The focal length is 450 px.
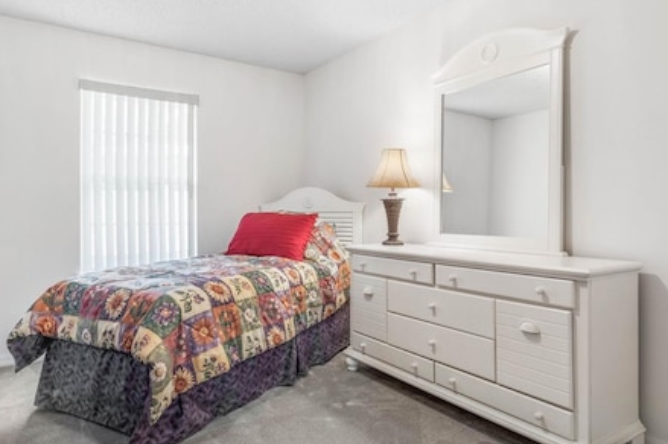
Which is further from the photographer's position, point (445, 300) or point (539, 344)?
point (445, 300)

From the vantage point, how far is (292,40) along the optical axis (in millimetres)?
3572

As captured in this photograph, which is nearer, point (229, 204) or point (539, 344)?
point (539, 344)

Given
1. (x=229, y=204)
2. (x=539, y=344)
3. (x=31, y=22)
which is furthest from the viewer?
(x=229, y=204)

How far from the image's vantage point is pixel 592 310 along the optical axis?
1736mm

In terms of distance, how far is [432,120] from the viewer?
3.05 metres

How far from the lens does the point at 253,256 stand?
3.27m

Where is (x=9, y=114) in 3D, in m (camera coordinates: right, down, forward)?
(-2.25, -0.74, 3.02)

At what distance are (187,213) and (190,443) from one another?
220cm

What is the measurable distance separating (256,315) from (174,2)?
2.07 m

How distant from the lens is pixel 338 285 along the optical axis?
316 centimetres

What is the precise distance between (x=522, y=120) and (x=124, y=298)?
2.24 metres

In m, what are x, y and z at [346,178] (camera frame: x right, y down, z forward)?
(0.10, -0.37, 3.89)

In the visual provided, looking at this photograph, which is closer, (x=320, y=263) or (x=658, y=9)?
(x=658, y=9)

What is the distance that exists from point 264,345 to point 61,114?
2311 millimetres

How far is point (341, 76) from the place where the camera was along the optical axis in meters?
3.94

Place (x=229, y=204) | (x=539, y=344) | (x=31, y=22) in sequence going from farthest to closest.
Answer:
(x=229, y=204), (x=31, y=22), (x=539, y=344)

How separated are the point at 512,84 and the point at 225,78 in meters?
2.51

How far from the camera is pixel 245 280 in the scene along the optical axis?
2.51m

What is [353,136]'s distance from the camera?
3813 millimetres

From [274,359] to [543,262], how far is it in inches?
60.0

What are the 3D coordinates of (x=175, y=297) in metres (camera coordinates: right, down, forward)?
(-0.74, 0.35, 2.06)

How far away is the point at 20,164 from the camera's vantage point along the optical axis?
3.06 metres
